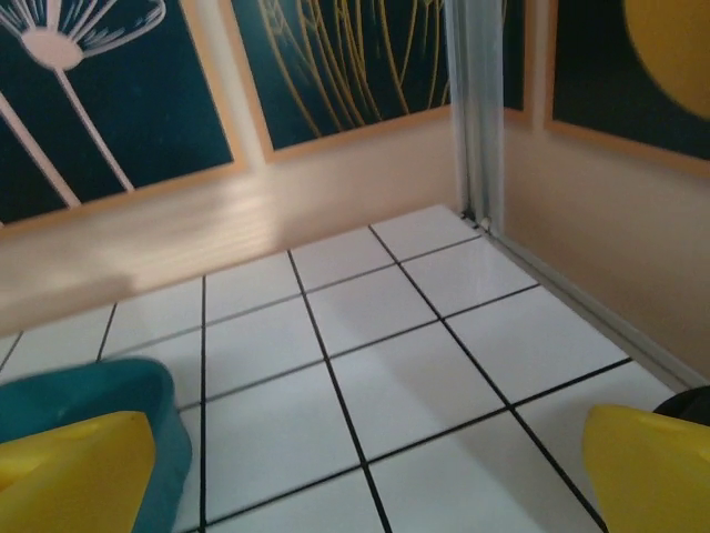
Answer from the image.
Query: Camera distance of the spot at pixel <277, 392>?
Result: 32.9 centimeters.
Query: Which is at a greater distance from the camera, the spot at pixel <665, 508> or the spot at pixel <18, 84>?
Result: The spot at pixel <18, 84>.
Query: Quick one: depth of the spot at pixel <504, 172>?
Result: 50.8 centimeters.
